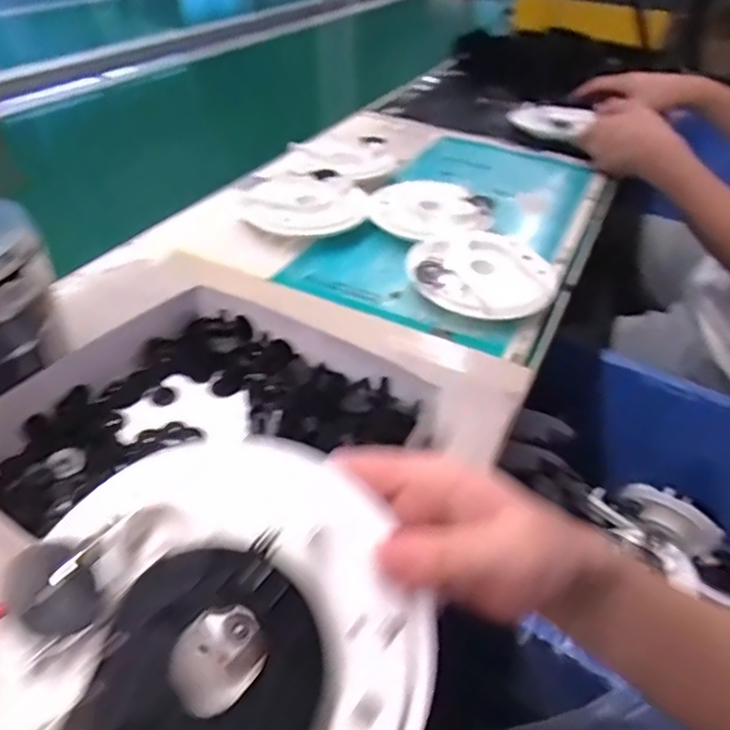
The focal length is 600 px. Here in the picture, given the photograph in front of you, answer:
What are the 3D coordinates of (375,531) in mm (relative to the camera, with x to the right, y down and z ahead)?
(3, 54, 195)

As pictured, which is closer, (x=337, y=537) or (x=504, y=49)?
(x=337, y=537)

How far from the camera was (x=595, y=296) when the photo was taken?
1232 millimetres

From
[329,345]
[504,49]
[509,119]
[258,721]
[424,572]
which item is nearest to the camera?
[258,721]

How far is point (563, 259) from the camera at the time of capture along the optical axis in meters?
0.584

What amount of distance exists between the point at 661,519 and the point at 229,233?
622 millimetres

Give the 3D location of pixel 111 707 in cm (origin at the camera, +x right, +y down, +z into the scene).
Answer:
(-7.0, 9.4, 16.3)

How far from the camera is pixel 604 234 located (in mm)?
1223

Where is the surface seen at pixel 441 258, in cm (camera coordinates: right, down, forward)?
(6.6, -9.2, 51.5)

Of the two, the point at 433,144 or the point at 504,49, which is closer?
the point at 433,144

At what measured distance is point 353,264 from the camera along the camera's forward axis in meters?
0.549

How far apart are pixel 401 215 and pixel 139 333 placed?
11.19 inches

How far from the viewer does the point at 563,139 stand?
2.637 feet

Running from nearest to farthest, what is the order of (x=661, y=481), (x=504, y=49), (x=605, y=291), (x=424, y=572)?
(x=424, y=572) → (x=661, y=481) → (x=504, y=49) → (x=605, y=291)

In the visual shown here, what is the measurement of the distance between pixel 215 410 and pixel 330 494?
218mm

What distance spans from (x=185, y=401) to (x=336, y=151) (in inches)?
16.65

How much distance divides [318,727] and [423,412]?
0.229 metres

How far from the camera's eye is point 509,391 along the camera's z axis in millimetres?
434

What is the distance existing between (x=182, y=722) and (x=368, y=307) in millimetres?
376

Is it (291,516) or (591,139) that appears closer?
(291,516)

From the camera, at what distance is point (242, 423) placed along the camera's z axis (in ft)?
1.266

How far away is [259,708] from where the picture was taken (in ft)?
0.552

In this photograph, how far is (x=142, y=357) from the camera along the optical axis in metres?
0.410
